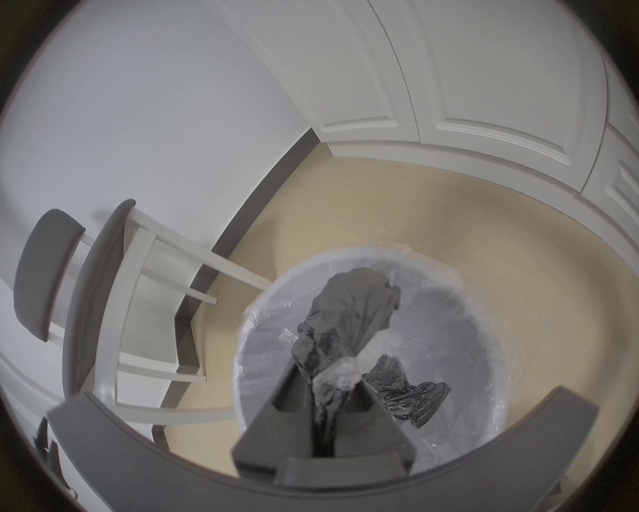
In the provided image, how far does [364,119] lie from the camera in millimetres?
400

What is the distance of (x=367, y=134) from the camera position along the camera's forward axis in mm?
443

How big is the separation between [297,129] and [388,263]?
0.870 m

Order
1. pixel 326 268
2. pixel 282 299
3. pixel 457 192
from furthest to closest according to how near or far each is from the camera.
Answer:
pixel 457 192 > pixel 282 299 > pixel 326 268

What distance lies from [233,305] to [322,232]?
43.4 cm

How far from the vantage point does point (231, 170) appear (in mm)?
625

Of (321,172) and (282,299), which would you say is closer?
(282,299)

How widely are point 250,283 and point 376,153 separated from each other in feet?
1.878

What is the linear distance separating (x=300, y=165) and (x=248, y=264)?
0.539 meters

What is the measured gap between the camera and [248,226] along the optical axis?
78.2cm

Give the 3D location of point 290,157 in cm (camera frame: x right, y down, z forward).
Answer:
(-14.1, -48.2, 76.0)

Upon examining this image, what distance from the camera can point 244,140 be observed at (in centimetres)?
59.9

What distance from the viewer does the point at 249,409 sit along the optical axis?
13.4 centimetres

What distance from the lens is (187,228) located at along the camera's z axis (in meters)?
0.606

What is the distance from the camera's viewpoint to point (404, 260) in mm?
115

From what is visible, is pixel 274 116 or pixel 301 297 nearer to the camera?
pixel 301 297

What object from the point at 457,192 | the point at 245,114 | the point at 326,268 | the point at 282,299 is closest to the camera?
the point at 326,268

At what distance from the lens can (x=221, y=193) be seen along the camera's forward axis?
0.641m

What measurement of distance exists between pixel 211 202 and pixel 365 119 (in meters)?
0.646

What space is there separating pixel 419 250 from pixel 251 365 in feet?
1.209

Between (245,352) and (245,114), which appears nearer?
(245,352)

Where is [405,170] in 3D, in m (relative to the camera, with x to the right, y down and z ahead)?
(0.259, -0.259, 0.453)

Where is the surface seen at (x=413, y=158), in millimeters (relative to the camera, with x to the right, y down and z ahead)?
(276, -292, 428)
